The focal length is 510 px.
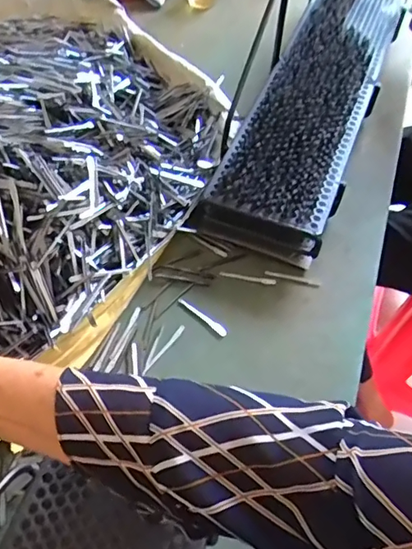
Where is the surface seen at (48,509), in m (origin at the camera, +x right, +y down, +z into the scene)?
(-0.123, 0.183, 0.403)

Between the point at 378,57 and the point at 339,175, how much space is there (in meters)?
0.277

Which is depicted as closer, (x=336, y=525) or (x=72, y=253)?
(x=336, y=525)

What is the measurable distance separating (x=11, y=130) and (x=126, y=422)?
39.9 cm

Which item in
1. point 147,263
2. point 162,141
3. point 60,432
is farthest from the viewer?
point 162,141

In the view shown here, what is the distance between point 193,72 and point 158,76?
61 mm

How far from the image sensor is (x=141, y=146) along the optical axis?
0.641m

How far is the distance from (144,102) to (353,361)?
466 millimetres

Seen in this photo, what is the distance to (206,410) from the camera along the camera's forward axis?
0.313m

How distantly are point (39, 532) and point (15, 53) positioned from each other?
57.3cm

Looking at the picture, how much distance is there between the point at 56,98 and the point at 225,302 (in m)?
0.330

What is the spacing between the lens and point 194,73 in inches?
30.23

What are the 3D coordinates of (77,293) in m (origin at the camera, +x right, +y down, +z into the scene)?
(-0.130, 0.019, 0.517)

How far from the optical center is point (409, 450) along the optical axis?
264 mm

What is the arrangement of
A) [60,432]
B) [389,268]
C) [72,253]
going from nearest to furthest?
[60,432] < [72,253] < [389,268]

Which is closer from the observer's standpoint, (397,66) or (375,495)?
(375,495)

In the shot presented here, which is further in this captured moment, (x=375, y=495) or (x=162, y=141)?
(x=162, y=141)

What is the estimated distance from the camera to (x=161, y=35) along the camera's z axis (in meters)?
0.941

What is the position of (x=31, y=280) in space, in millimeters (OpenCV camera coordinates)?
(-171, 6, 502)

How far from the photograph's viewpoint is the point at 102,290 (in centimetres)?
51.6

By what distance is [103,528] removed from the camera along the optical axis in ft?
1.307

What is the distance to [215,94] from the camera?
0.768 meters

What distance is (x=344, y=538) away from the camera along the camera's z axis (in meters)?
0.263
